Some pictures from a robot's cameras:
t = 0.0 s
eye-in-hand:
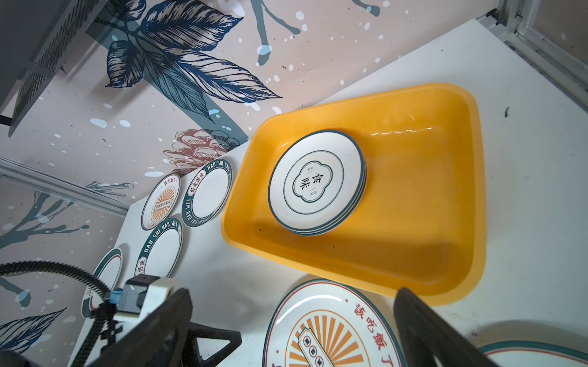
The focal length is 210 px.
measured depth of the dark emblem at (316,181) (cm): 35.4
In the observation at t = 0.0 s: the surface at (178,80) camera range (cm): 45.1
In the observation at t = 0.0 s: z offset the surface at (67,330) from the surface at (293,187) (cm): 23.9
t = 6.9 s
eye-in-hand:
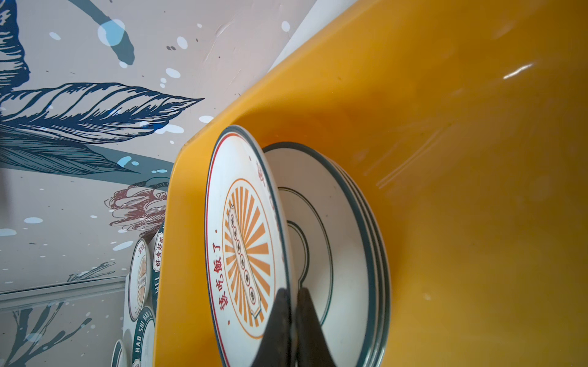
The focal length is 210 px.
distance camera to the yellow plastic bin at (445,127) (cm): 11.8
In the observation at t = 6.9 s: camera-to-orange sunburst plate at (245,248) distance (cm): 17.2
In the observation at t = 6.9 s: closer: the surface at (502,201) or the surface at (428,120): surface at (502,201)
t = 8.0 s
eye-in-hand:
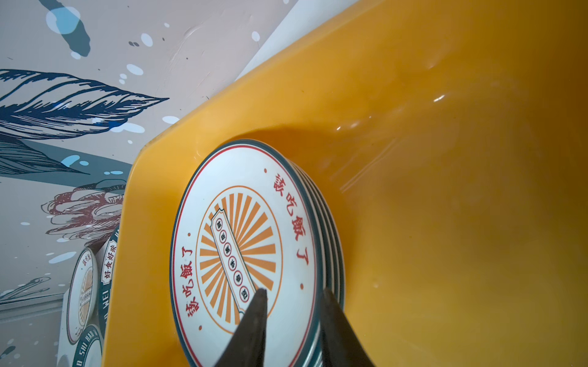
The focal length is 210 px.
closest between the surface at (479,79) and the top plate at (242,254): surface at (479,79)
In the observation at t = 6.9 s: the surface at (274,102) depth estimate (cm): 14.5
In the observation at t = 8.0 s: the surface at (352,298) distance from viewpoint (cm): 14.0
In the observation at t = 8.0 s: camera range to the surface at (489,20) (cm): 8.5
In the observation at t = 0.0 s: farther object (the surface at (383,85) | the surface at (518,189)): surface at (383,85)
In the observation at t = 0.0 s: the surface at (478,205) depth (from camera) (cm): 18.6
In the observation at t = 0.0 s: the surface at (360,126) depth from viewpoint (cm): 35.6
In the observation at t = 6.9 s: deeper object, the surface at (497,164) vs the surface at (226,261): surface at (226,261)
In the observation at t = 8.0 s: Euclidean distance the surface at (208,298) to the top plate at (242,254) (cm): 5.9
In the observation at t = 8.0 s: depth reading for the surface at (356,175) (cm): 15.1
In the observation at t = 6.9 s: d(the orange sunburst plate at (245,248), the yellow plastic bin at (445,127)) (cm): 16.0
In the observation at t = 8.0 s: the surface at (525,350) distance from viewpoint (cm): 9.3
